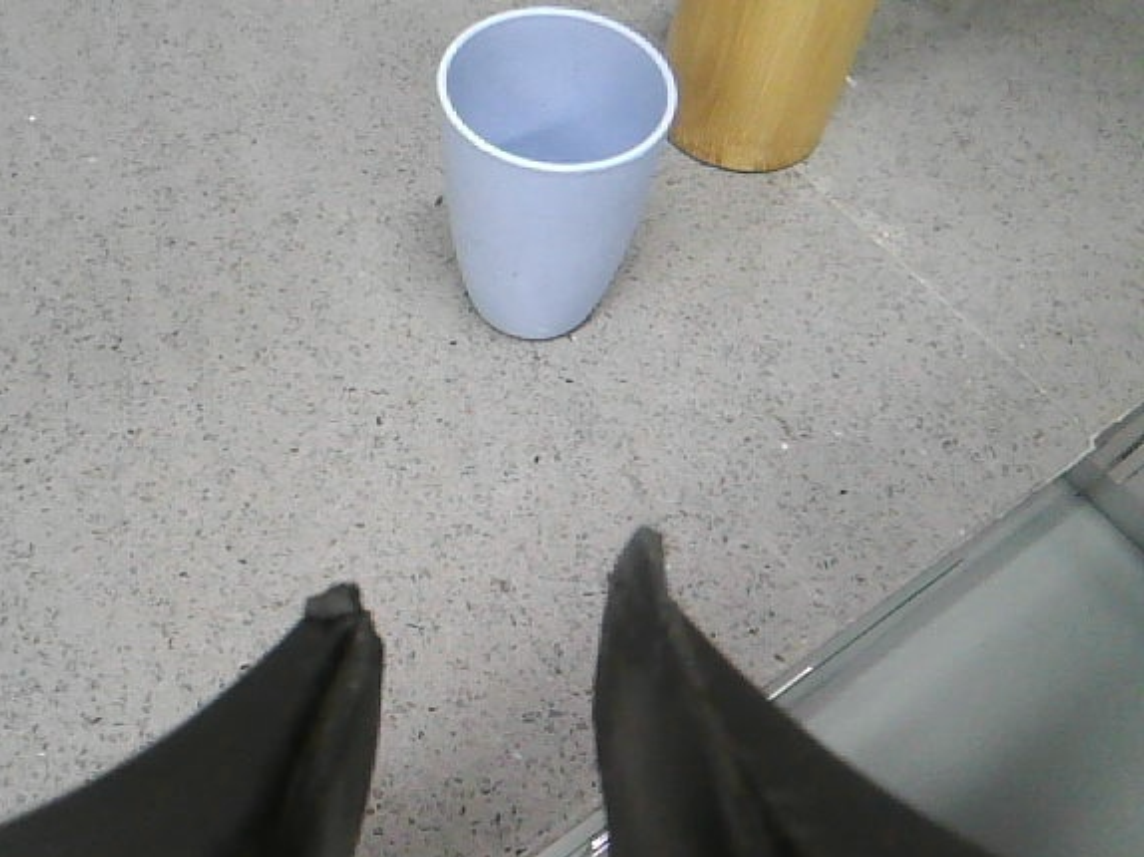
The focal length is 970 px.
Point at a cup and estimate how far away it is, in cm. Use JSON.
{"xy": [557, 98], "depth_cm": 36.3}
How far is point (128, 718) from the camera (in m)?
0.310
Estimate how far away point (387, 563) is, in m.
0.342
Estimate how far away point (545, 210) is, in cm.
31.8
